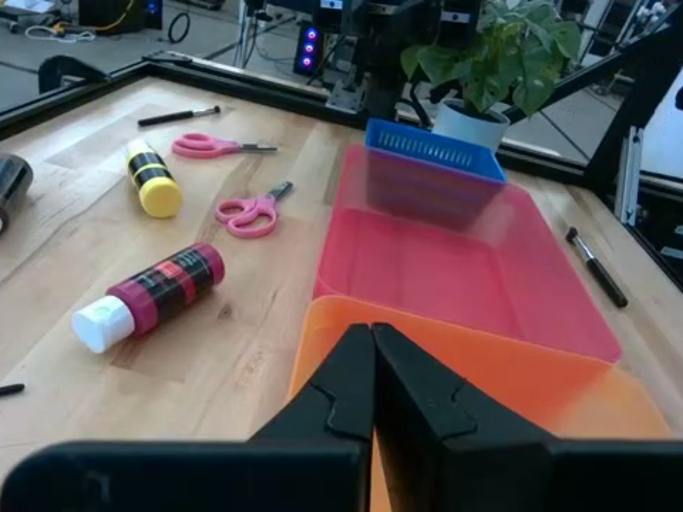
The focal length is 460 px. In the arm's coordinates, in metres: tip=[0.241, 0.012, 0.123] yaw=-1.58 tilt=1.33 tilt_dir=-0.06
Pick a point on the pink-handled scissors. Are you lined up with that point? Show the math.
Pink-handled scissors: pixel (236, 211)
Spot straight below the gripper: below the picture
Gap right in the picture ≈ -0.069 m
Gap up in the picture ≈ 0.305 m
Picture right, in the arm's axes = (cos(yaw), sin(yaw)) = (cos(-1.58), sin(-1.58)) = (-0.009, -1.000)
Picture up, in the arm's axes = (-sin(yaw), cos(yaw)) = (1.000, -0.009)
Move = gap right * picture right + gap up * picture up = -0.069 * (-0.009, -1.000) + 0.305 * (1.000, -0.009) = (0.306, 0.066) m
Goal = tip + move = (0.241, 0.012) + (0.306, 0.066) = (0.547, 0.078) m
Distance to move = sqrt(0.306^2 + 0.066^2) = 0.313 m
Lined up (within 0.02 m)? 0.313 >= 0.02, so no
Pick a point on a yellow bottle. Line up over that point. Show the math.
Yellow bottle: pixel (151, 178)
Spot straight below the gripper: below the picture
Gap right in the picture ≈ -0.139 m
Gap up in the picture ≈ 0.277 m
Picture right, in the arm's axes = (cos(yaw), sin(yaw)) = (cos(-1.58), sin(-1.58)) = (-0.009, -1.000)
Picture up, in the arm's axes = (-sin(yaw), cos(yaw)) = (1.000, -0.009)
Move = gap right * picture right + gap up * picture up = -0.139 * (-0.009, -1.000) + 0.277 * (1.000, -0.009) = (0.278, 0.137) m
Goal = tip + move = (0.241, 0.012) + (0.278, 0.137) = (0.519, 0.149) m
Distance to move = sqrt(0.278^2 + 0.137^2) = 0.310 m
Already lined up (within 0.02 m)? 0.310 >= 0.02, so no
